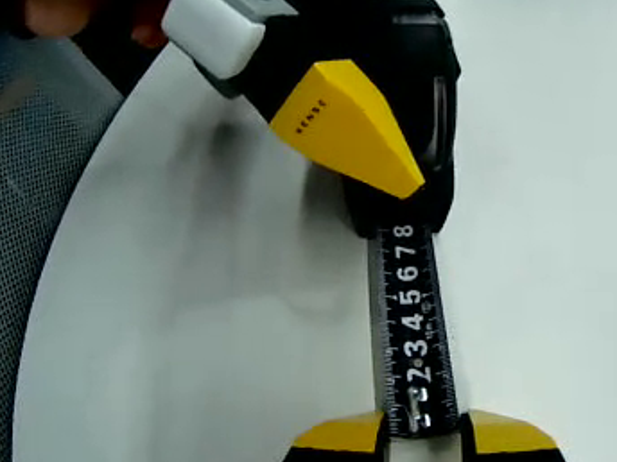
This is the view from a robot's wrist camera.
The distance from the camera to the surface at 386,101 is 111 millimetres.
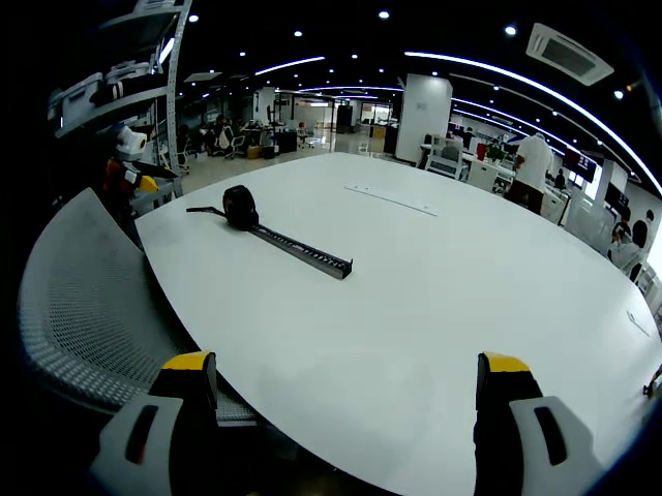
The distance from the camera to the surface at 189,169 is 3727 millimetres.
